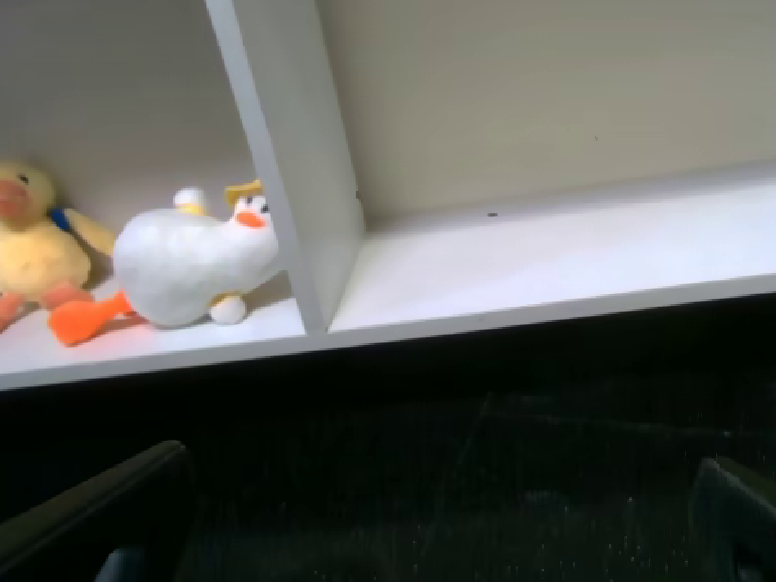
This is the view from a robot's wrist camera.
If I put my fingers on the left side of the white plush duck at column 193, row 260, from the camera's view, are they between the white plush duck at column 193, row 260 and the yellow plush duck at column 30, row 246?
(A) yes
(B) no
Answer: (A) yes
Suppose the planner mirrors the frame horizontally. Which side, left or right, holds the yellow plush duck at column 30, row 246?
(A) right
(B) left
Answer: (A) right
